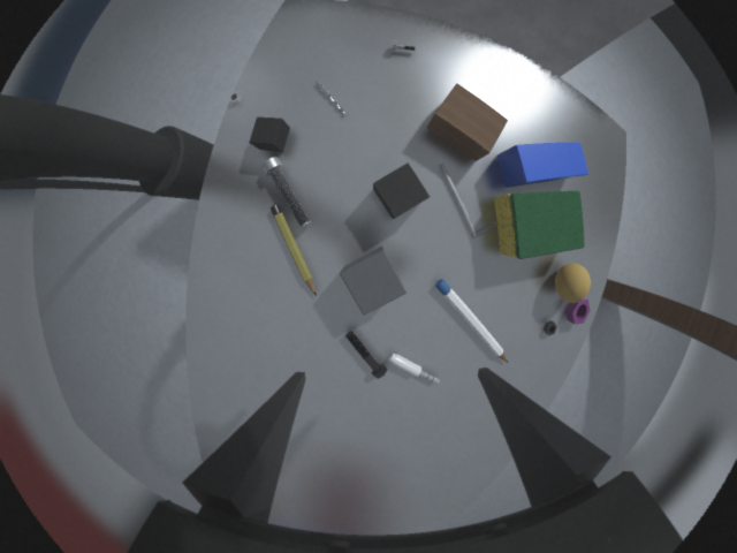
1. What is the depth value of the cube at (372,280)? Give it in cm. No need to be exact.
The depth is 21 centimeters.
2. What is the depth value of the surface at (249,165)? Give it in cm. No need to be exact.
The depth is 23 centimeters.
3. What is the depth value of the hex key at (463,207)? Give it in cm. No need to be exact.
The depth is 24 centimeters.
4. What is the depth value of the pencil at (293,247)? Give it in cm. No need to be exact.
The depth is 24 centimeters.
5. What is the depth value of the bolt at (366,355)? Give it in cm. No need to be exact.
The depth is 26 centimeters.
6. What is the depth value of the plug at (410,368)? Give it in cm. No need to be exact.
The depth is 26 centimeters.
